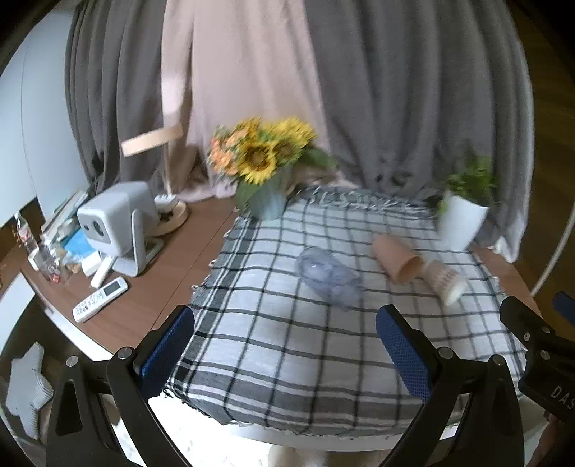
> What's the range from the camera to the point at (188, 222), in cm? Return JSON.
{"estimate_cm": 63.1}
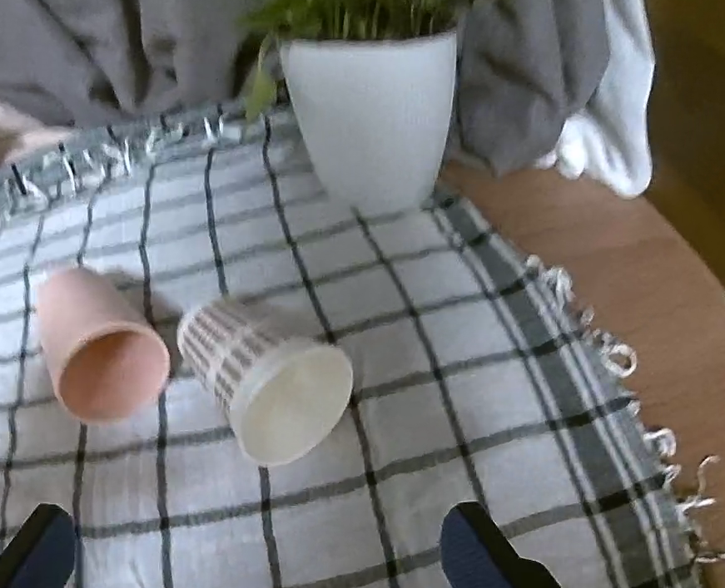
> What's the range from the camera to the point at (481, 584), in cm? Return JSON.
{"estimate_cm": 8.7}
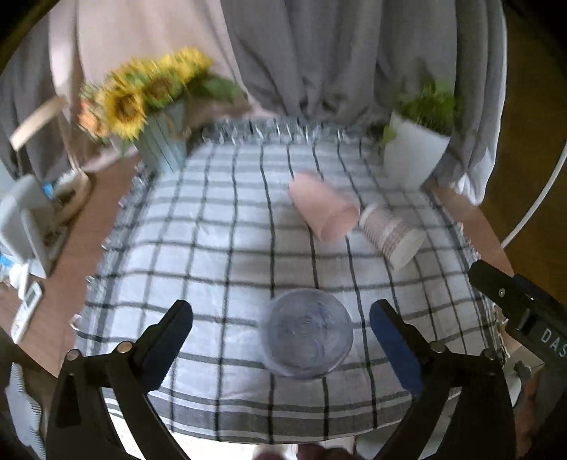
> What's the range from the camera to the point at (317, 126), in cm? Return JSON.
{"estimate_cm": 50.8}
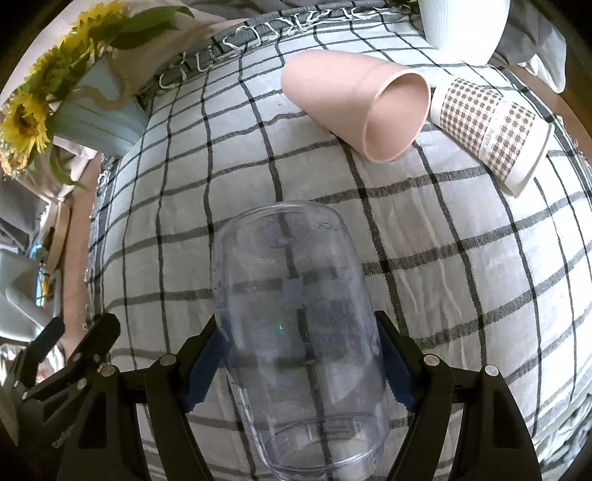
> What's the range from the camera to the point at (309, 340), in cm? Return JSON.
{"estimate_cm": 7.6}
